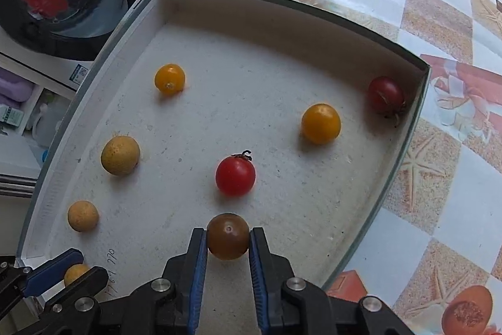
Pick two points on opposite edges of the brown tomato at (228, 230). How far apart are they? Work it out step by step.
Real size ≈ 2.4 cm
Edges: (228, 213), (228, 260)
Size in pixels = 260 - 213 = 47 px
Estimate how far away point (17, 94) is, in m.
0.638
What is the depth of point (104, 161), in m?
0.158
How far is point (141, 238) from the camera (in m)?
0.166
